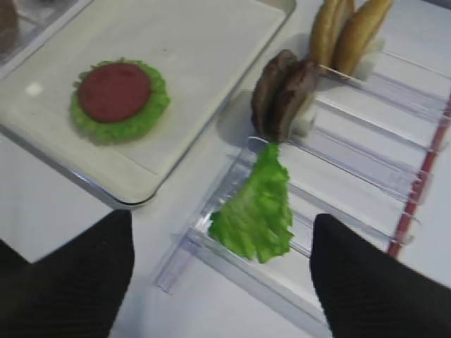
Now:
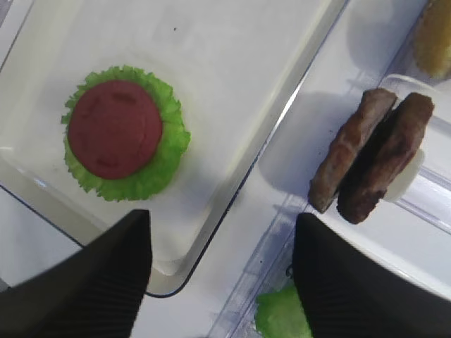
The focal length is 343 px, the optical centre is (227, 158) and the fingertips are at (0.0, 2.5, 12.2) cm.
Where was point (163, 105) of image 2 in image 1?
[153, 81]
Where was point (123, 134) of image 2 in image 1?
[121, 94]
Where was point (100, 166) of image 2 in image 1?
[99, 112]
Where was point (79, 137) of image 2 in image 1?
[87, 93]
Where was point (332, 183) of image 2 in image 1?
[265, 84]
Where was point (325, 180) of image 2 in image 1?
[261, 83]
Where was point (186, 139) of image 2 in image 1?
[167, 101]
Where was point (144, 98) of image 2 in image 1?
[140, 73]
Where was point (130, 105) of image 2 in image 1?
[129, 77]
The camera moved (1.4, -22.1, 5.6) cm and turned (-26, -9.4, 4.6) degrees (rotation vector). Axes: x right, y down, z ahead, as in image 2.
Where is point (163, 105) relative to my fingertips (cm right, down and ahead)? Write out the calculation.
Match in image 1: (153, 81)
Lens distortion: small
Without the rotation = (153, 81) rotated by (26, 9.4, -4.6) degrees = (186, -105)
Disparity in y = -105 - 105 = -210 px
Pixels from centre = -105 - 158 = -263 px
Depth = (focal length * move down - pixels from centre * move ahead) / disparity = (343 * (-22.1) - (-263) * 5.6) / (-210) = (-7580.3 - (-1472.8)) / (-210) = -6107.5 / (-210) = 29.1 cm
Right of the camera = (x - centre x) * depth / focal length = (163 - 227) * 29.1 / 343 = -5.4 cm
Down from the camera = (y - centre y) * depth / focal length = (105 - 158) * 29.1 / 343 = -4.5 cm
From the fingertips = (right, down, depth) - fingertips = (-5.4, -4.5, 29.1) - (0.0, 2.5, 12.2) = (-5.4, -7.0, 16.9) cm
Would the fingertips close on that exact spot? no
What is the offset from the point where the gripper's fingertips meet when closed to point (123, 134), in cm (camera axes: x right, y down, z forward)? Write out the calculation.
Match in image 1: (121, 94)
Lens distortion: small
Without the rotation = (121, 94) rotated by (26, 9.4, -4.6) degrees = (153, -80)
Disparity in y = -80 - 134 = -214 px
Pixels from centre = -80 - 158 = -238 px
Depth = (focal length * move down - pixels from centre * move ahead) / disparity = (343 * (-22.1) - (-238) * 5.6) / (-214) = (-7580.3 - (-1332.8)) / (-214) = -6247.5 / (-214) = 29.2 cm
Right of the camera = (x - centre x) * depth / focal length = (123 - 227) * 29.2 / 343 = -8.9 cm
Down from the camera = (y - centre y) * depth / focal length = (134 - 158) * 29.2 / 343 = -2.0 cm
From the fingertips = (right, down, depth) - fingertips = (-8.9, -2.0, 29.2) - (0.0, 2.5, 12.2) = (-8.9, -4.5, 17.0) cm
Would the fingertips close on that exact spot? no
